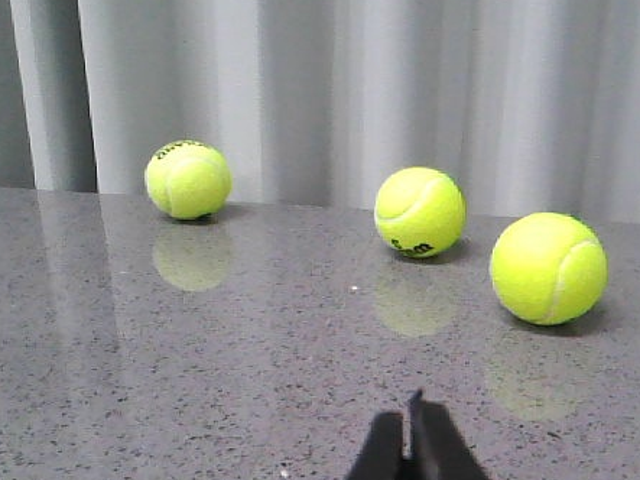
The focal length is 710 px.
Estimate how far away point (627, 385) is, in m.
0.357
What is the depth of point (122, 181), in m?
0.687
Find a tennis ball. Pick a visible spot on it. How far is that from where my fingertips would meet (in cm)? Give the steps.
Where the fingertips would meet: at (416, 460), depth ≈ 11.7 cm
Tennis ball: at (549, 266), depth ≈ 39.5 cm
Ahead = object depth − fingertip depth = 39.5 − 11.7 = 27.8 cm
Right of the fingertips ≈ 8.1 cm
Down from the fingertips ≈ -3.1 cm
Straight-line distance = √(ahead² + right² + down²) = √(27.8² + 8.1² + (-3.1)²) = 29.1 cm
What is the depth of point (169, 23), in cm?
65.9
